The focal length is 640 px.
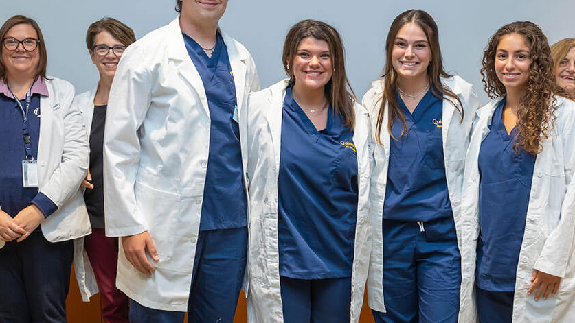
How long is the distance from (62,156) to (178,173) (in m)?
0.77

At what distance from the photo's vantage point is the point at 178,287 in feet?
7.17

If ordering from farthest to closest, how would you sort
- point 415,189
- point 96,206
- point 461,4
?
point 461,4
point 96,206
point 415,189

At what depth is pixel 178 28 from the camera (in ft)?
7.52

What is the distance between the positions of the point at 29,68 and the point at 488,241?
196 centimetres

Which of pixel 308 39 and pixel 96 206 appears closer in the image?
pixel 308 39

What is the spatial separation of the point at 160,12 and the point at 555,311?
8.24 feet

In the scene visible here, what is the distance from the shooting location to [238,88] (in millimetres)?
2287

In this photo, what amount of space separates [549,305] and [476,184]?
18.3 inches

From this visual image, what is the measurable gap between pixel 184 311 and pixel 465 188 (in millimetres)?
1053

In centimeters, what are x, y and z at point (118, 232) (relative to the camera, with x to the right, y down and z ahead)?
(-55, 23, 216)

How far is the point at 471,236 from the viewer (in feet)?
7.01

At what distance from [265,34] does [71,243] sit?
149cm

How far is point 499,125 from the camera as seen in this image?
2.17 metres

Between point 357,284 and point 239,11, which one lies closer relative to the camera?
point 357,284

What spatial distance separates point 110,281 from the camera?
9.39ft

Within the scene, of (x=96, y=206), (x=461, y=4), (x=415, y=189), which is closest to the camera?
(x=415, y=189)

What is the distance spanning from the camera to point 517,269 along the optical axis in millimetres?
2051

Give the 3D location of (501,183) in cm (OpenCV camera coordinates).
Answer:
(72, 7, 210)

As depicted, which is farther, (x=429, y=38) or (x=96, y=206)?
(x=96, y=206)

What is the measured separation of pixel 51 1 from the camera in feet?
11.5

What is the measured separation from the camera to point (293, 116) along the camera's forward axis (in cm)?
223

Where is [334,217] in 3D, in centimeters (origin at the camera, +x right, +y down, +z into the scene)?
(16, 19, 217)
